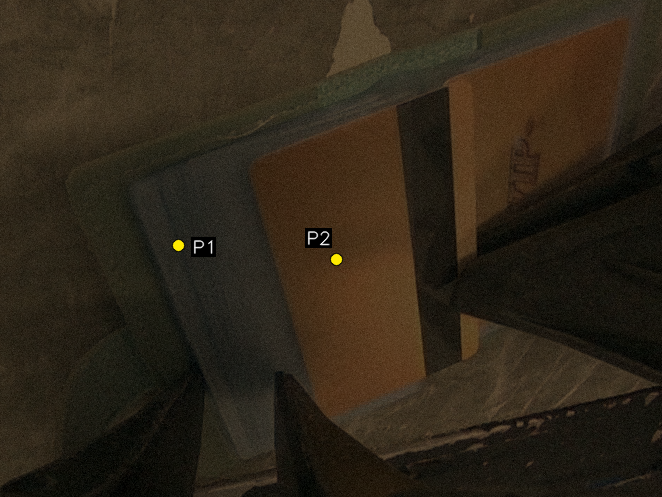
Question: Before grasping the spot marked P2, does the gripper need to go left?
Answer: no

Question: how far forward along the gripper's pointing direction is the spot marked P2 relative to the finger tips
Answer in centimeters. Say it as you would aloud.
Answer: two centimetres

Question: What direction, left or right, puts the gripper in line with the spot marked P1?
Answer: left

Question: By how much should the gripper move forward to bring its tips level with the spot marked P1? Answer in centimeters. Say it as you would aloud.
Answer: one centimetre

